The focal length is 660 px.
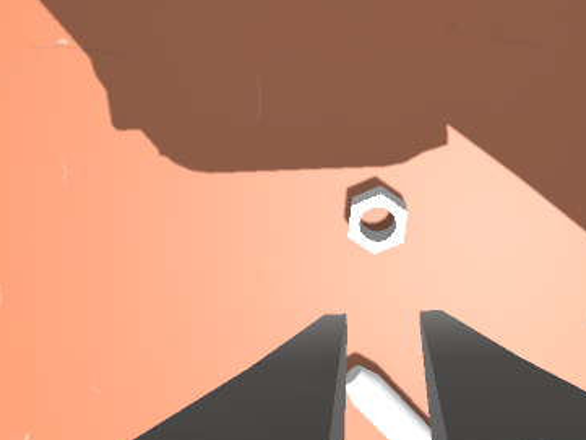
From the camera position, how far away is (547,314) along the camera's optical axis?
20.2cm

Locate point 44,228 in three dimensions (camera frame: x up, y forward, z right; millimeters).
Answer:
(-2, 210, -74)

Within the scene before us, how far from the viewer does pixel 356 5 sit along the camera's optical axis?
0.580 ft

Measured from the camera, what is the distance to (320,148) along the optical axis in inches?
7.56

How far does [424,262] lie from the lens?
0.20 m

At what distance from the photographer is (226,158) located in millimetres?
196

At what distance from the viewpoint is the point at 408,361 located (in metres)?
0.21

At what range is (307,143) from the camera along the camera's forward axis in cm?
19.2

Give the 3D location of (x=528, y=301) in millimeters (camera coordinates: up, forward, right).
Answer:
(-25, 201, 73)

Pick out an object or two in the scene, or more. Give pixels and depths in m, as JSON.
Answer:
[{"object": "plug", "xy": [388, 411], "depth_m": 0.207}, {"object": "nut", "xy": [377, 236], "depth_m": 0.195}]

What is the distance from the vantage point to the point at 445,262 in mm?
200
